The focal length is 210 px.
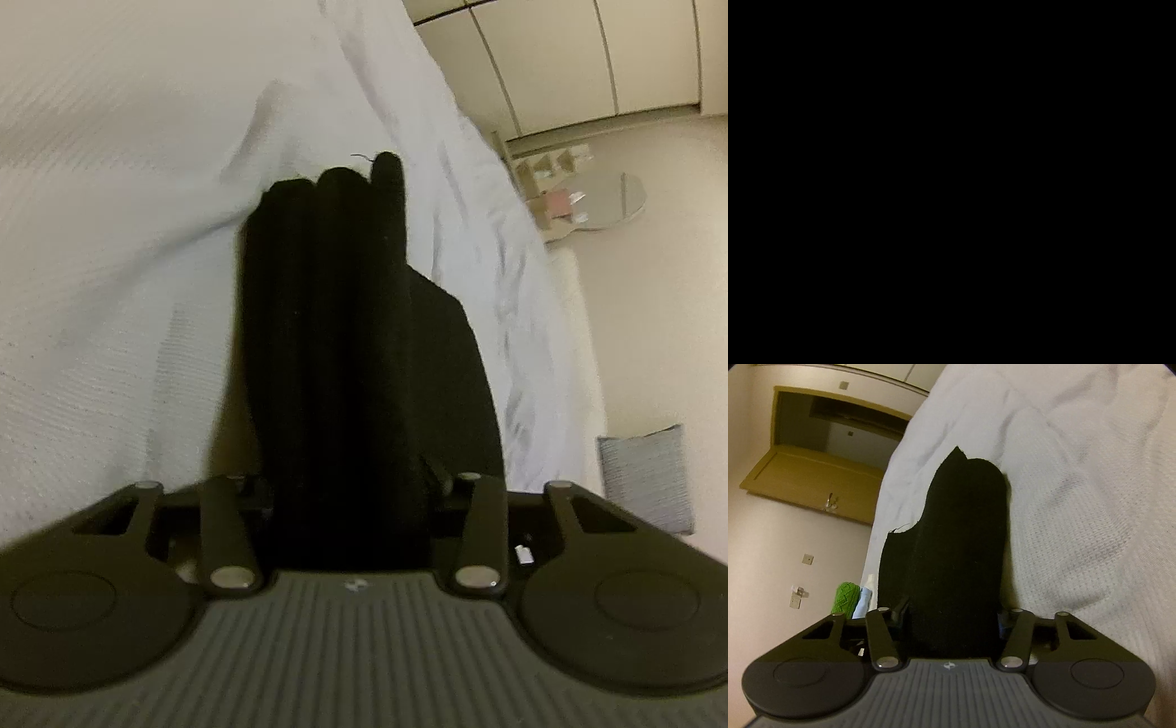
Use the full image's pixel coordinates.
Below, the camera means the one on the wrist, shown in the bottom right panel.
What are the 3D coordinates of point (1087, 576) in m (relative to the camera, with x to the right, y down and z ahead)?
(0.076, 0.012, 0.097)

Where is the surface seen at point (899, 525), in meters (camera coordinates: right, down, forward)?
(-0.117, -0.067, 0.460)

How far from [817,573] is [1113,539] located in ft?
5.788

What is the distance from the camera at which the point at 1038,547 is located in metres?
0.136

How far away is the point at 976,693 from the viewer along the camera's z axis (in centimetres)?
4.5

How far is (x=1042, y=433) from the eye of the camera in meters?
0.155

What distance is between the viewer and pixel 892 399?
4.538 ft

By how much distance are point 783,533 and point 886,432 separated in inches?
78.63

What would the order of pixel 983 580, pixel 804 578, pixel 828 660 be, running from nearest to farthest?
pixel 828 660 < pixel 983 580 < pixel 804 578

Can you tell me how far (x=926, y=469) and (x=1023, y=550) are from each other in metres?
0.328

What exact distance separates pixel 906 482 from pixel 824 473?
1684mm

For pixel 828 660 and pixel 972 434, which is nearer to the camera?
pixel 828 660

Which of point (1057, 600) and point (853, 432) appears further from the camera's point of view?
point (853, 432)

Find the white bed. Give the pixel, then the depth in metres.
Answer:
(1092,503), 0.106 metres

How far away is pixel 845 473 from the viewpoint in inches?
67.91

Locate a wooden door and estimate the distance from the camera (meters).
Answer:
(811,482), 1.512 meters

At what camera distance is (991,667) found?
0.180 ft

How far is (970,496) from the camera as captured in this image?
174mm

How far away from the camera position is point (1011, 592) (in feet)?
0.472
